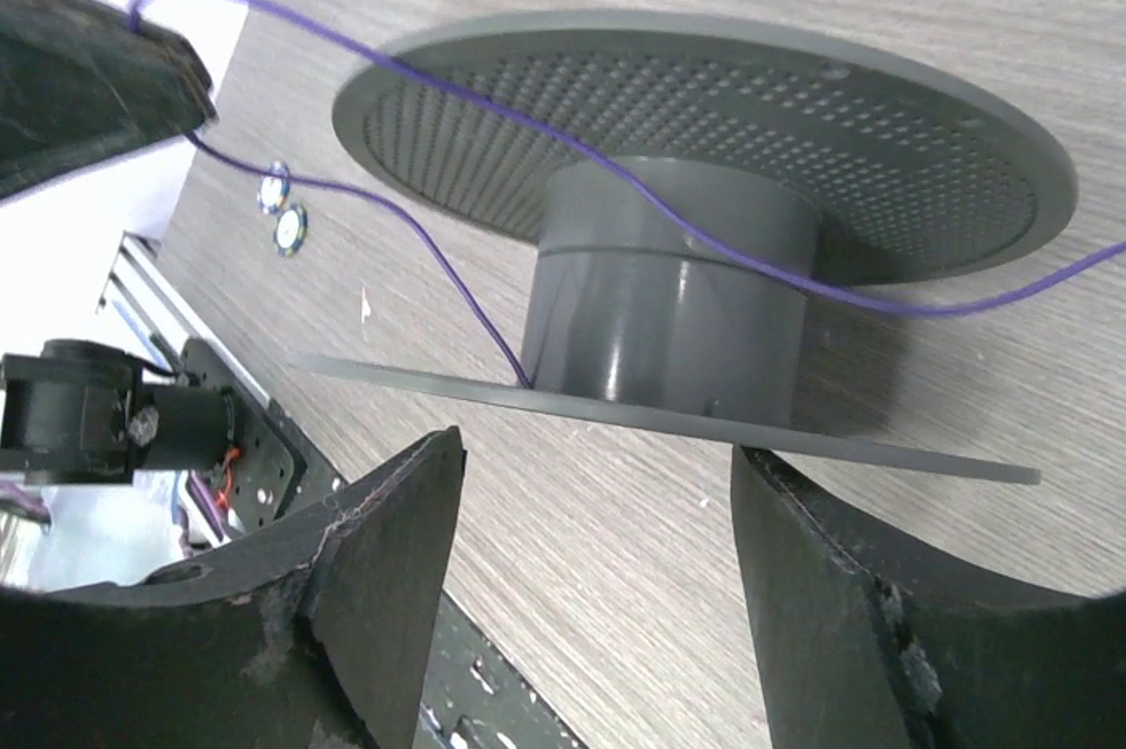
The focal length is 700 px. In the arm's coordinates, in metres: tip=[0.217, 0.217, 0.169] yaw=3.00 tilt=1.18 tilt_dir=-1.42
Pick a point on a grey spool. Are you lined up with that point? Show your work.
Grey spool: pixel (832, 155)
Going straight down, the gripper lands at: (824, 483)
Error right in the picture ≈ 0.051 m
Error up in the picture ≈ 0.059 m
Picture right, in the arm's axes = (cos(yaw), sin(yaw)) = (cos(3.00), sin(3.00)) = (-0.990, 0.141)
Picture up, in the arm's axes = (-sin(yaw), cos(yaw)) = (-0.141, -0.990)
Move = error right * picture right + error up * picture up = 0.051 * (-0.990, 0.141) + 0.059 * (-0.141, -0.990) = (-0.059, -0.051) m
New position = tip + move = (0.217, 0.217) + (-0.059, -0.051) = (0.158, 0.166) m
Length of the move = sqrt((-0.059)^2 + (-0.051)^2) = 0.078 m
Lined up (within 0.02 m)? 0.078 >= 0.02, so no
